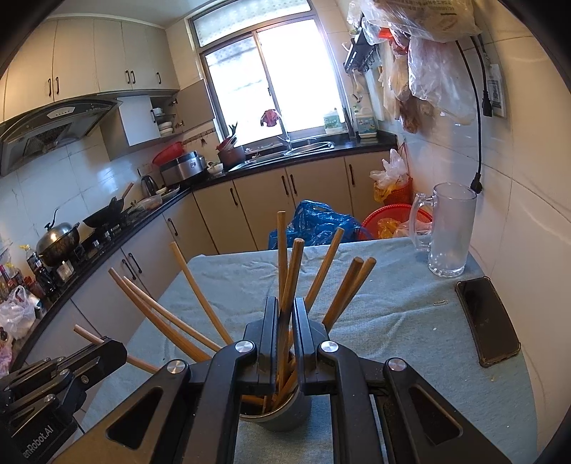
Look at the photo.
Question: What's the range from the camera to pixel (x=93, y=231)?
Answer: 1.076 metres

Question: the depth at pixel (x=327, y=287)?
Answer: 0.380 metres

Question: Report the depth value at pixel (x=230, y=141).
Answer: 1.557 metres

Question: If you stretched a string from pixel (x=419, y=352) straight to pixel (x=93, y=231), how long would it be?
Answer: 1.706 metres

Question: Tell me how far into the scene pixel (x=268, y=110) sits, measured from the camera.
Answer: 1.405 metres

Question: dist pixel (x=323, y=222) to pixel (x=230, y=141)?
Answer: 1.206 metres

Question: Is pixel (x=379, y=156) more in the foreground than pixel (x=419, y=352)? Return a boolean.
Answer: false

